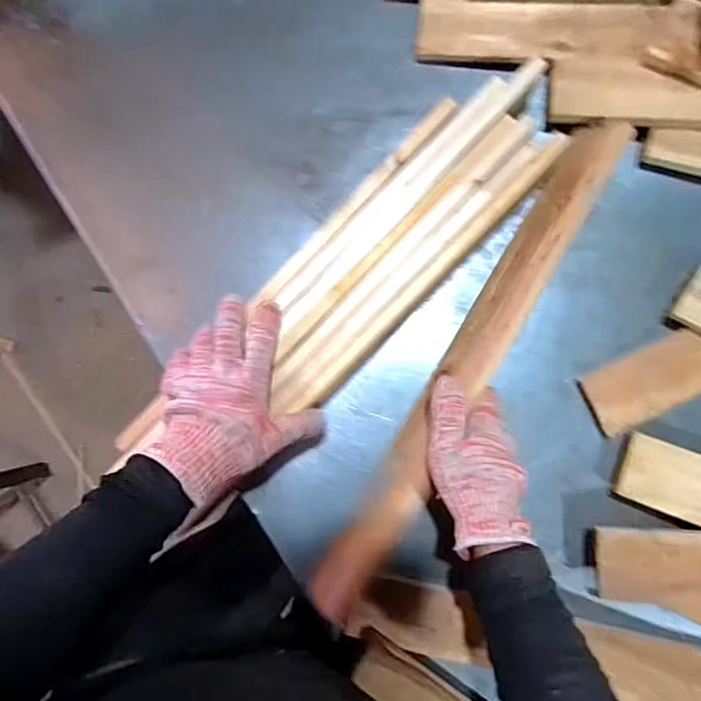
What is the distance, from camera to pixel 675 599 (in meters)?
0.442

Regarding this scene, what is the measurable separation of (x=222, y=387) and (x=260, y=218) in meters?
0.199

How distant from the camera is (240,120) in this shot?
52.6 centimetres

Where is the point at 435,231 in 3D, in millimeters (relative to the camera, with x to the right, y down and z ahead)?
(77, -107, 463)

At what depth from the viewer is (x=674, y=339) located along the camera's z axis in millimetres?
491

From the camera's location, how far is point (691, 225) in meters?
0.498

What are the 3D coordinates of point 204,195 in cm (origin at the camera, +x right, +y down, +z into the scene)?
(-15.2, -16.2, 53.6)

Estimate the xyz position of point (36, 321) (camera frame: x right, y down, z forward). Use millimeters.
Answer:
(-784, -74, 1284)

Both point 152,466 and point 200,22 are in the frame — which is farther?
point 200,22

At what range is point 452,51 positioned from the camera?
518 millimetres

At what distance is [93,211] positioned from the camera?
53.4cm

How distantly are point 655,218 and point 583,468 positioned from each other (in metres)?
0.254

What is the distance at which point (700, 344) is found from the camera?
1.587 feet

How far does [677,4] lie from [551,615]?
1.758ft

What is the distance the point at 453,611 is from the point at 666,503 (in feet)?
0.714

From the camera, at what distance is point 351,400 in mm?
513

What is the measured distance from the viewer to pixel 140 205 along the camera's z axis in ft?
1.753

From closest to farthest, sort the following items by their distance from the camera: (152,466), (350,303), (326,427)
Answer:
(152,466), (350,303), (326,427)

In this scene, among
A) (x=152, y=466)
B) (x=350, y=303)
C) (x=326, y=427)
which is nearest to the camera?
(x=152, y=466)

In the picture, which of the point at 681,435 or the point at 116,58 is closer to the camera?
the point at 681,435

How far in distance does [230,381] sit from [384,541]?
192mm

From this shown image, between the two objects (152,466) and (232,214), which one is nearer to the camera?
(152,466)

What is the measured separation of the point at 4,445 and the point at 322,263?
1.222 metres
